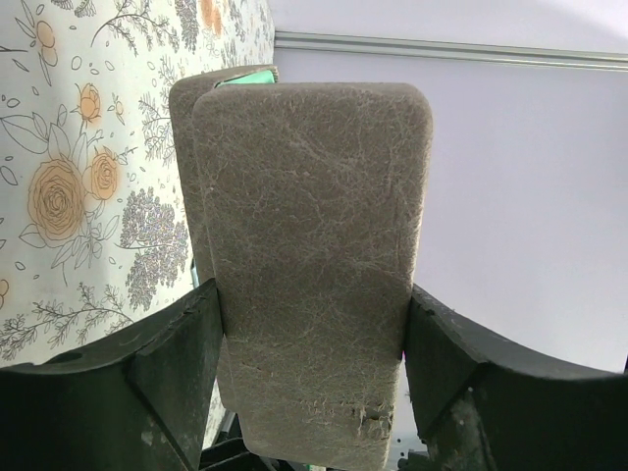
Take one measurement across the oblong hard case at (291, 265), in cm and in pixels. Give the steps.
True size ≈ 7.7 cm
Opposite edges: (194, 253), (412, 281)
Size in the image = √((412 − 194)² + (281 − 253)²) = 220 px
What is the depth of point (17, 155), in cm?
15.2
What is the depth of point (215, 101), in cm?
10.0
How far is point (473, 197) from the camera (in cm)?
91.7
